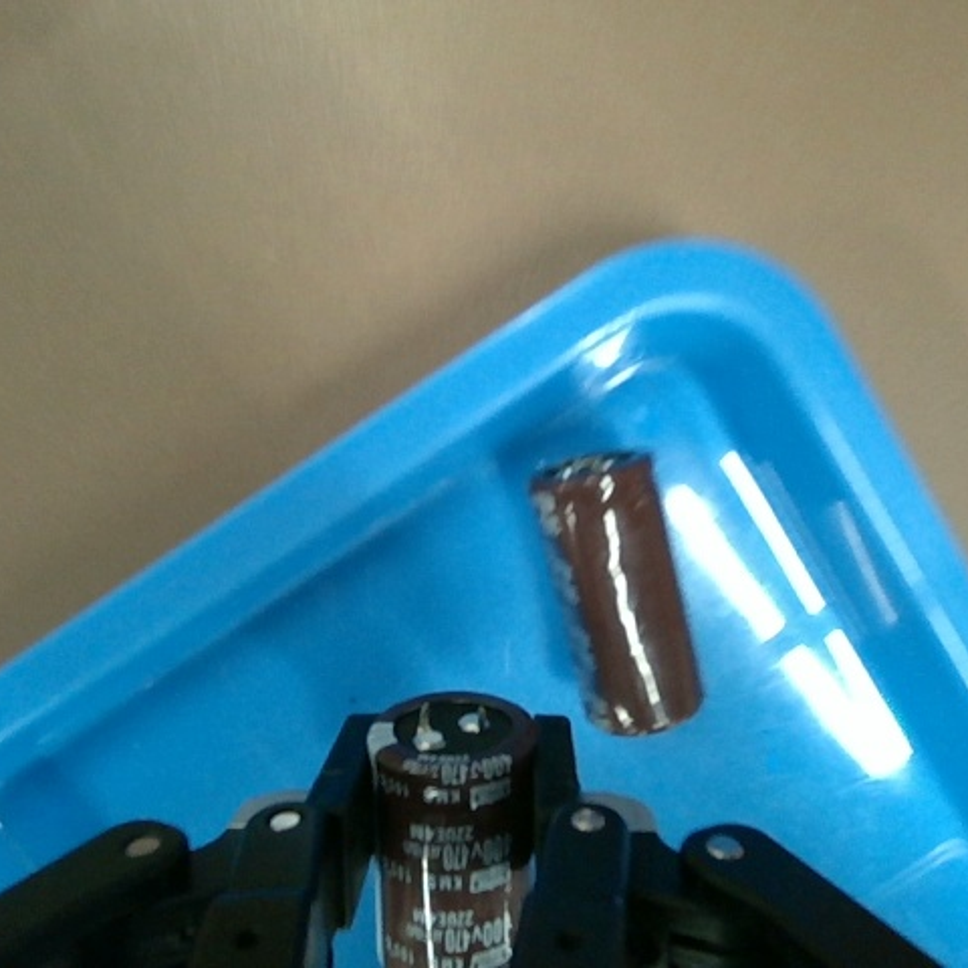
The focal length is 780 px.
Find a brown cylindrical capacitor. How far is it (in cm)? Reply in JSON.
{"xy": [599, 505], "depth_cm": 16.6}
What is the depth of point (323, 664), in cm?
19.6
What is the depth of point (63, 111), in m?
0.175
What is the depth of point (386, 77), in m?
0.176
